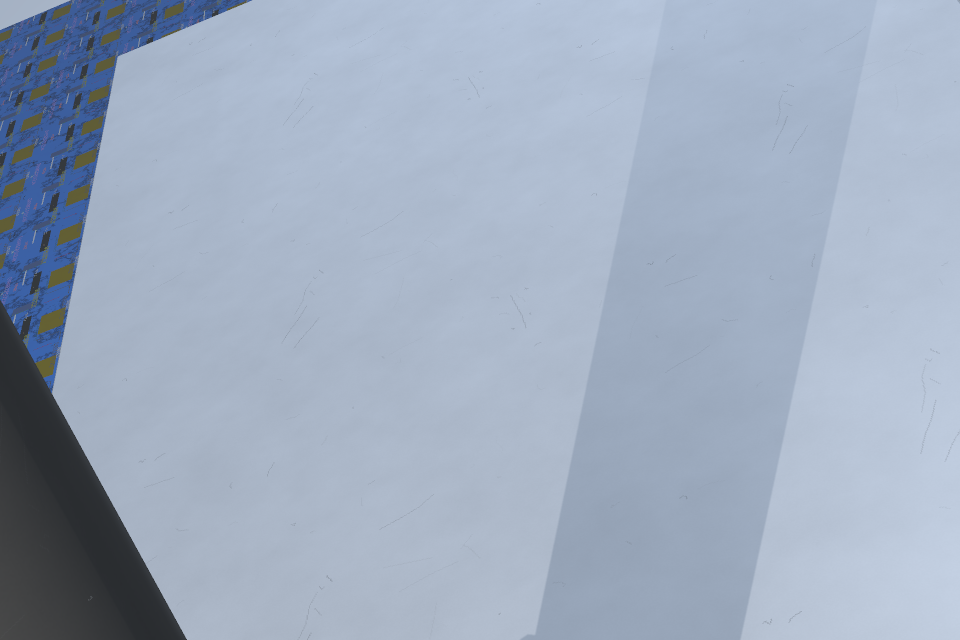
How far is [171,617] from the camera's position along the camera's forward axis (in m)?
0.467

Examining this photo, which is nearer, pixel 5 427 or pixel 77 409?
pixel 5 427

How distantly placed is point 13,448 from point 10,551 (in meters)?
0.022

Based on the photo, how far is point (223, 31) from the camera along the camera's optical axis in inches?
65.47

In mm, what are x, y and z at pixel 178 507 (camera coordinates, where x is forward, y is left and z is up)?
(1075, 165, -103)

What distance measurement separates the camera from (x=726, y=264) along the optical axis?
3.484ft

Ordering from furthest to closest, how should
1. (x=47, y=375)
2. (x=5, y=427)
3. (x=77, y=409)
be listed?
(x=47, y=375), (x=77, y=409), (x=5, y=427)

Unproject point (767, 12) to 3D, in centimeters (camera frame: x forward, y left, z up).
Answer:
(129.3, -18.9, 20.3)

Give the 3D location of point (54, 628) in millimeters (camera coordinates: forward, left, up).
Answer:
(422, 92, -66)

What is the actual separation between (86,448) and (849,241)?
465 millimetres

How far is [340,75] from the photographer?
1486 mm

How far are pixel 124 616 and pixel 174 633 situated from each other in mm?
23

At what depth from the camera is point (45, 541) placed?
0.419 meters

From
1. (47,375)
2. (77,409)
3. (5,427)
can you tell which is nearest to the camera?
(5,427)

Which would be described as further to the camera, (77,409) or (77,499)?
(77,409)

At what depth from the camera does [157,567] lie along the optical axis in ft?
3.396

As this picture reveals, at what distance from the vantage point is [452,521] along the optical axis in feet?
3.174

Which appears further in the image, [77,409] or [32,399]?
[77,409]

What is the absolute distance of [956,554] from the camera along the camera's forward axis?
0.813 metres

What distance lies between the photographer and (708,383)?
0.979 meters

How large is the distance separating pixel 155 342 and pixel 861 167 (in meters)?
0.457

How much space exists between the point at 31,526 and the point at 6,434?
0.83 inches

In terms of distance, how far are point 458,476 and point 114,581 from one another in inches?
22.23
